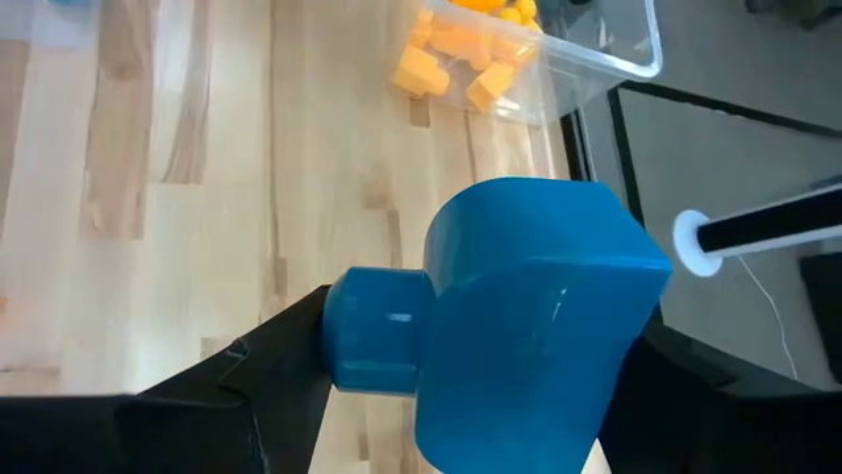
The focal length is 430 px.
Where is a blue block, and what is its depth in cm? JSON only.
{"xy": [492, 333], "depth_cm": 7.2}
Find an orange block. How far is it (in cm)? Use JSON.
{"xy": [422, 78], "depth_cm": 45.0}
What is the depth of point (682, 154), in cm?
198.8
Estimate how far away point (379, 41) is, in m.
0.472
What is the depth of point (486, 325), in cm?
7.2
